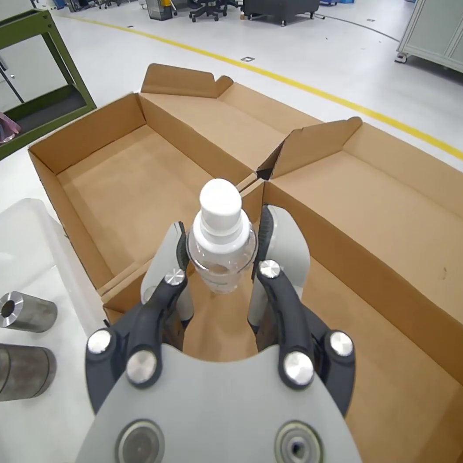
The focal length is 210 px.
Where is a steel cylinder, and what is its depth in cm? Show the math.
Position in the image: (17, 311)
Opposite edges: (22, 330), (27, 294)
Apparent span = sqrt((27 - 22)**2 + (330 - 294)**2) = 36 px
Physical span ~ 3.8 cm
Distance from the camera = focal length * physical span / apparent span = 210 * 3.8 / 36 = 22.2 cm
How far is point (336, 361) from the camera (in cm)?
6.3
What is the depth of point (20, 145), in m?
0.751
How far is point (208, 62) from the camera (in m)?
2.081
